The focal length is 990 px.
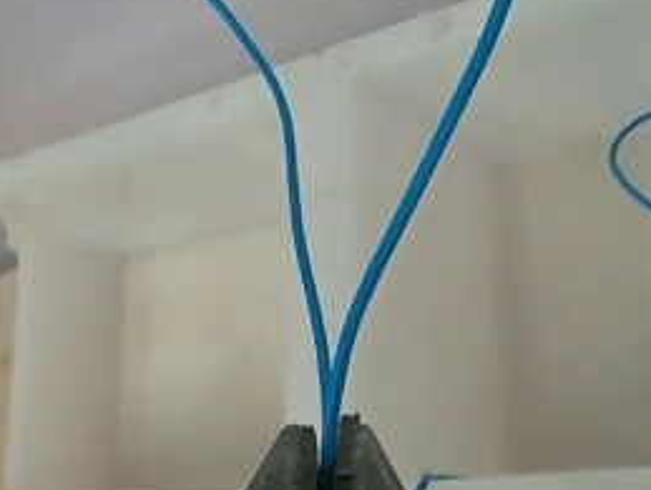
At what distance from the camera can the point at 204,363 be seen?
0.360m

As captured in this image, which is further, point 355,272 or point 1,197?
point 1,197

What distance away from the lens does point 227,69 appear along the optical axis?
0.357 metres

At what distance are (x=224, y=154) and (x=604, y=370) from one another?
0.408 feet

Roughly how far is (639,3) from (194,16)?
0.157m

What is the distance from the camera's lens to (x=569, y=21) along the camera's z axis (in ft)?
0.733

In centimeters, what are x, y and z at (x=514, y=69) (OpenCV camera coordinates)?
(4.6, -4.3, 24.4)

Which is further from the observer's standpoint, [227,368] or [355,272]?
[227,368]

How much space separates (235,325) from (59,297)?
69 millimetres

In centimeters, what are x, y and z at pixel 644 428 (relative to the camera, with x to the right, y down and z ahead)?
(8.5, 4.9, 25.8)

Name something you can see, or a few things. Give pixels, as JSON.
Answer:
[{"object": "blue wire", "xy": [322, 368]}]

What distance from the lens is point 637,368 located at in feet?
0.863

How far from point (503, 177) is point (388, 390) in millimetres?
97

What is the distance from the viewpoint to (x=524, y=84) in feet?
0.821

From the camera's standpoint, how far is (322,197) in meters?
0.245

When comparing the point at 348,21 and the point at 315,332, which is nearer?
the point at 315,332

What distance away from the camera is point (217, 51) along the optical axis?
34.6 cm

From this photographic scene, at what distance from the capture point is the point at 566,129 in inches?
10.77
